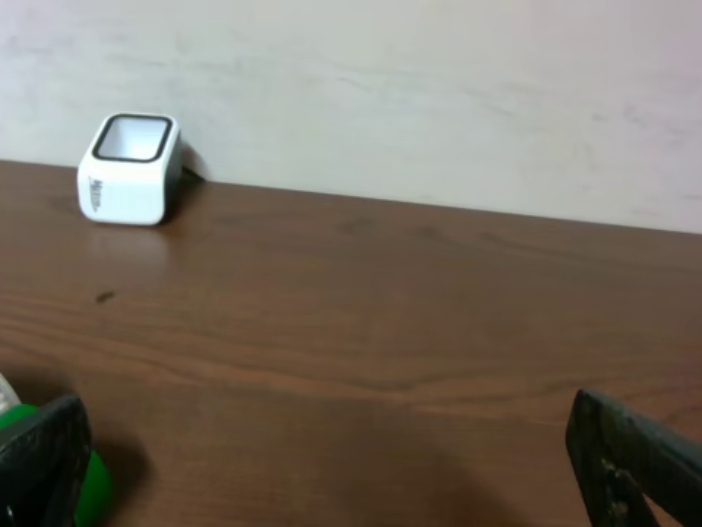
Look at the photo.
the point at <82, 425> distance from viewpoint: 91mm
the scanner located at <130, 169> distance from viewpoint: 465mm
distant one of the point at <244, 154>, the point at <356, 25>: the point at <244, 154>
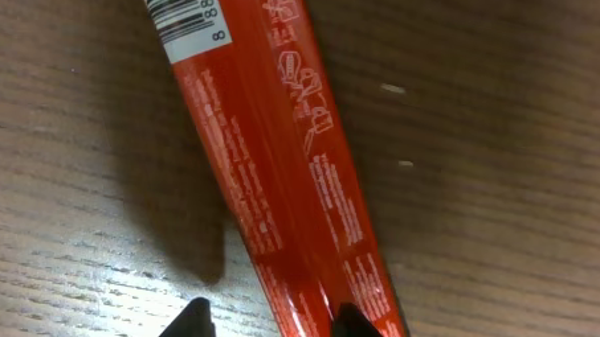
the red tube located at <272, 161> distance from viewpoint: 87mm
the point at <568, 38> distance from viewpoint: 100mm
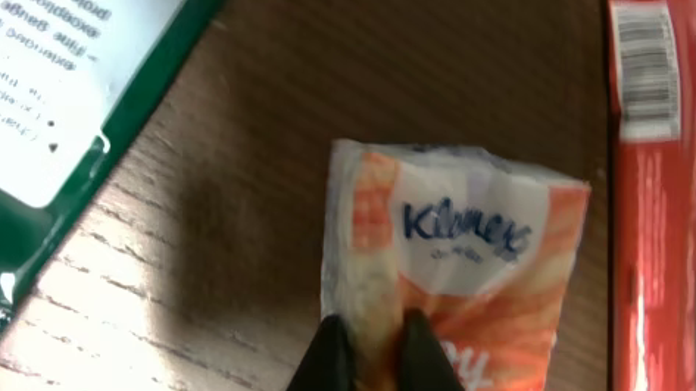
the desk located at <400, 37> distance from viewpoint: 106mm
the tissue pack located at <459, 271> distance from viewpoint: 92mm
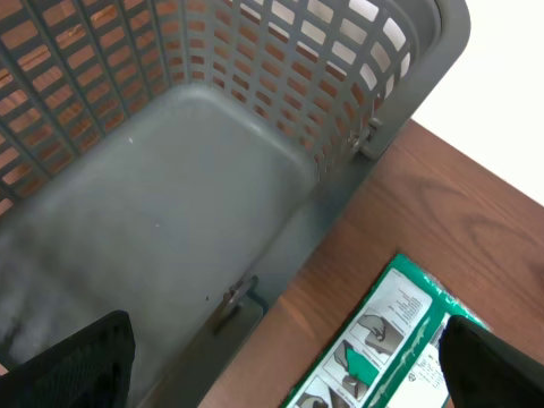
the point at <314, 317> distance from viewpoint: 416mm
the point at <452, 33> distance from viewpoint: 226mm
